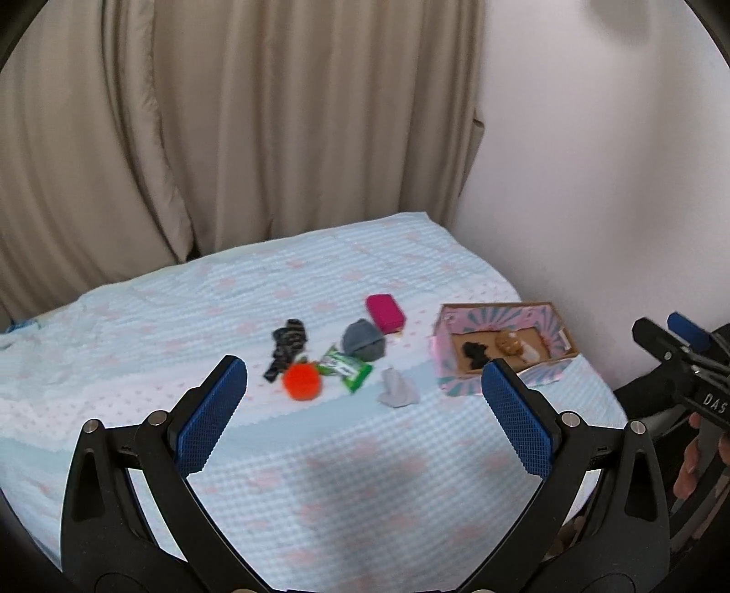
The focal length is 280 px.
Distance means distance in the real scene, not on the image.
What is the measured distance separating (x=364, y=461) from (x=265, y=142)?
2.884ft

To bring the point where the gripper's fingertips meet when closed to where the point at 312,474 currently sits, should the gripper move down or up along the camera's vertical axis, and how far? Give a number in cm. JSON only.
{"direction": "down", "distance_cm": 31.0}

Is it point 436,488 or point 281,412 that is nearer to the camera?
point 436,488

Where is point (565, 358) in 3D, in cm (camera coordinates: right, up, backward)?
(45.7, -17.0, -50.8)

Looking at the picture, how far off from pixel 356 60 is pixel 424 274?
69.7 cm

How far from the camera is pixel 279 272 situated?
2.537 feet

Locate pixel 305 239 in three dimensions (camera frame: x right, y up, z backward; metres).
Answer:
(-0.192, 0.141, -0.867)

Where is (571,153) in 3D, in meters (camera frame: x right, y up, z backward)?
(0.625, 0.395, -0.615)

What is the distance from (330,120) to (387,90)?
0.736 feet

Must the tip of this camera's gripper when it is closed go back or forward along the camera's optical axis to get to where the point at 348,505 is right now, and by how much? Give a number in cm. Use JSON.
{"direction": "forward", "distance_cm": 24.6}

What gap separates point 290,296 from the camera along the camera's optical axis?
0.731 m

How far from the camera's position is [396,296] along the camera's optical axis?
771 millimetres

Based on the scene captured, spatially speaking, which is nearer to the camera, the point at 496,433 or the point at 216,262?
the point at 496,433

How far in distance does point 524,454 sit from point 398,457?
477 mm

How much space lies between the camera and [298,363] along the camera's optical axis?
1.856 ft

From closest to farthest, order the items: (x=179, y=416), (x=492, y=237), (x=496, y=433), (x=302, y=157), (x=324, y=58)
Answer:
(x=179, y=416)
(x=496, y=433)
(x=324, y=58)
(x=302, y=157)
(x=492, y=237)

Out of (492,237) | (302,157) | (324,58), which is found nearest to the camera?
(324,58)

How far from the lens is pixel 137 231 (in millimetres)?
661

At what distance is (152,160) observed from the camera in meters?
0.563

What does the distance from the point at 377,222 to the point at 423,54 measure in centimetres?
65.5

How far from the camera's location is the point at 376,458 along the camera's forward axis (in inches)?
17.93

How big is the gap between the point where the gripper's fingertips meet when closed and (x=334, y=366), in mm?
445

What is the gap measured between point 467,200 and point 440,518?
1.112 m

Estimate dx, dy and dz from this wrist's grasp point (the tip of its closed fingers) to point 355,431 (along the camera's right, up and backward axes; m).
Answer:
(-0.020, -0.251, -0.362)

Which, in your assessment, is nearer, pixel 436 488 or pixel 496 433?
pixel 436 488

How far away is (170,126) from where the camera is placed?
22.51 inches

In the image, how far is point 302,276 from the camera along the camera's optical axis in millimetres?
779
